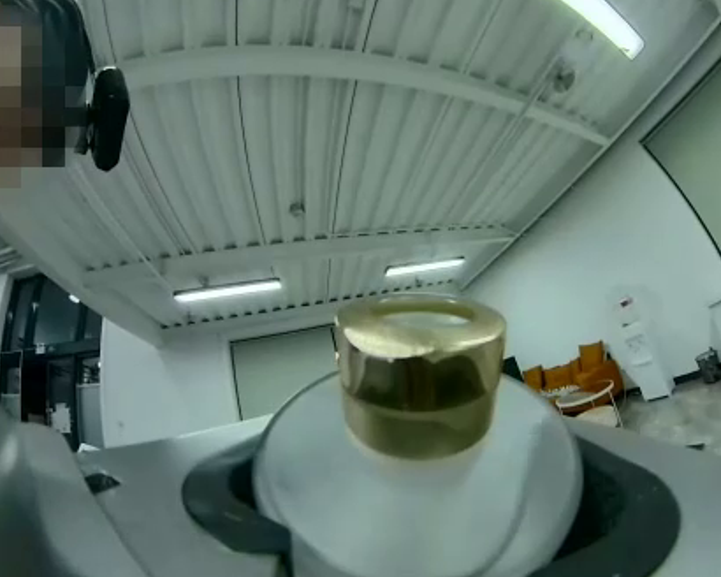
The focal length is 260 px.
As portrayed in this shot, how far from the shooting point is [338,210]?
8.728ft

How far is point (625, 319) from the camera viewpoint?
195.3cm

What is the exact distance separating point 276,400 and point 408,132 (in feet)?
13.911

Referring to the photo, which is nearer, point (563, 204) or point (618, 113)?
point (618, 113)

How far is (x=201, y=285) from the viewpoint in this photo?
10.936ft

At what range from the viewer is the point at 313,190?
2347mm

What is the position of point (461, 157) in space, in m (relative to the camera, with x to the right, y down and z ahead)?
(0.924, -1.263, 2.240)

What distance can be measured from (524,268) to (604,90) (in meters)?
2.733

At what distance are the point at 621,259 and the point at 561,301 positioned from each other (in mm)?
1072

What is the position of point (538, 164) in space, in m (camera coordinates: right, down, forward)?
(1.978, -1.442, 2.407)

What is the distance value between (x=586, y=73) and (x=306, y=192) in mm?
2705

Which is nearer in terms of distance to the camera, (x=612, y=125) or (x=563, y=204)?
(x=612, y=125)

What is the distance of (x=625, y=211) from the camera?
1997mm

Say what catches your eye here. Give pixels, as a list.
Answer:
- bottle (419,507)

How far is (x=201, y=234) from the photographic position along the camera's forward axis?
2.554 m

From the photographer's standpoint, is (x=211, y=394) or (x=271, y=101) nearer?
(x=271, y=101)

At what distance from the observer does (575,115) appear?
176.0cm

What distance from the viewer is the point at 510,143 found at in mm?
2095
